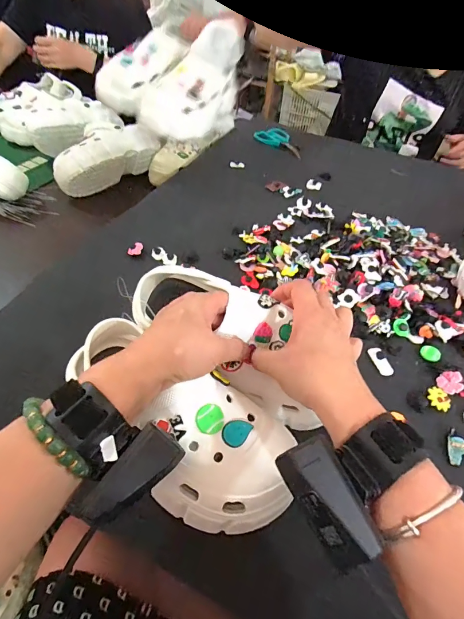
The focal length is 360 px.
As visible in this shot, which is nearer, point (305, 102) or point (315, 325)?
point (315, 325)

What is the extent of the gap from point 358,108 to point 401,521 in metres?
1.03

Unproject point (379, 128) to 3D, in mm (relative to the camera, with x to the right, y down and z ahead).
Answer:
(393, -483, 960)

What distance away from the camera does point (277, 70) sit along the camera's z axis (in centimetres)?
236.1

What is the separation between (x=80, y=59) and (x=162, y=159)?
543 mm

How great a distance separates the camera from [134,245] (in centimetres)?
58.0

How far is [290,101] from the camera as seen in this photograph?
2.40 meters

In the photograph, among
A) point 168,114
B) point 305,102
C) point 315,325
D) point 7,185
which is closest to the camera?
point 315,325

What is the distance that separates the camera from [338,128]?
104.2cm

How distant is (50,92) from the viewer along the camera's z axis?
1024mm

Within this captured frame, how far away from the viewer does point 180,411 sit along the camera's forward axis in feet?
0.98

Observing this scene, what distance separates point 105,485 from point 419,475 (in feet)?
0.66

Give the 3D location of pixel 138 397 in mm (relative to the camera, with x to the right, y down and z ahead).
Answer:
(-69, 66, 269)

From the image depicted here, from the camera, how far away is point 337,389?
0.26m

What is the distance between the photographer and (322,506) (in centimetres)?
21.0

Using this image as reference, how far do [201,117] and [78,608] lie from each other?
768mm

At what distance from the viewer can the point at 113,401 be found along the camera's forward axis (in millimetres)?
251

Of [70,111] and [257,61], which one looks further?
[257,61]

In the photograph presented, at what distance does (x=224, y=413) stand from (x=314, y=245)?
0.39 metres

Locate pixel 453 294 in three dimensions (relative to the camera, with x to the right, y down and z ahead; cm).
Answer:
(33.7, -2.3, 54.6)

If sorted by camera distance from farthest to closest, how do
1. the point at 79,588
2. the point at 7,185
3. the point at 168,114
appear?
the point at 7,185, the point at 168,114, the point at 79,588

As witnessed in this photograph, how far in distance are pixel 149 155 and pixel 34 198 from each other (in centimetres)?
28.7

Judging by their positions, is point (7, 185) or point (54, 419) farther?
point (7, 185)
